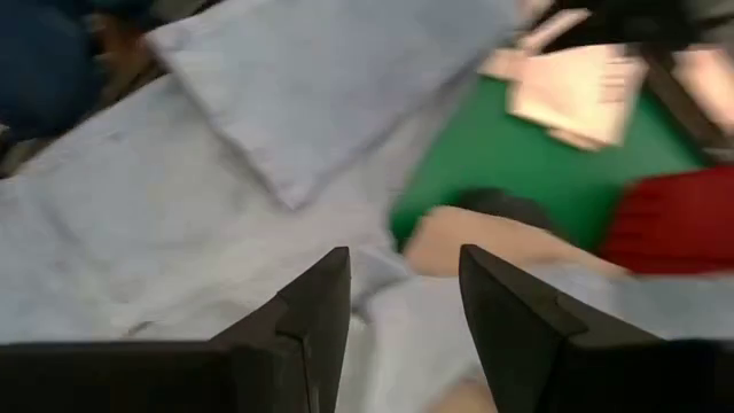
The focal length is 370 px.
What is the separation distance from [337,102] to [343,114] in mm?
14

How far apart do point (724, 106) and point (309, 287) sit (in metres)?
0.84

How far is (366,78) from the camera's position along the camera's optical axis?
0.43m

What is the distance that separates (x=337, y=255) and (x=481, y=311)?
38mm

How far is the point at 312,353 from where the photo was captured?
64mm

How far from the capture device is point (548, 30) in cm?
33.7

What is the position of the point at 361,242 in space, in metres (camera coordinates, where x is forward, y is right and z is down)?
(0.416, -0.007, 0.040)

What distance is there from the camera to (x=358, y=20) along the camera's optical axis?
42.2cm

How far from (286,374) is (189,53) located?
363mm

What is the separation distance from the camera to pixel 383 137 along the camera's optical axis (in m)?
0.45

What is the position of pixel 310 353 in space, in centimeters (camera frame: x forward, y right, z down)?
(6.2, -1.0, 2.5)

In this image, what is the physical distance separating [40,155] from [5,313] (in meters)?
0.14

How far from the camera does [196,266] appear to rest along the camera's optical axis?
1.171 ft

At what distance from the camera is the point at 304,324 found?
0.06 m

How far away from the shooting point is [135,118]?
347 mm

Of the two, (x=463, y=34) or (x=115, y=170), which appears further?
(x=463, y=34)

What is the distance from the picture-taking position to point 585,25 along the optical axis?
1.024 feet

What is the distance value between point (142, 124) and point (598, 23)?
16.39 inches

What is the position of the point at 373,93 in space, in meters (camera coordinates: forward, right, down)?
(0.435, 0.006, -0.134)
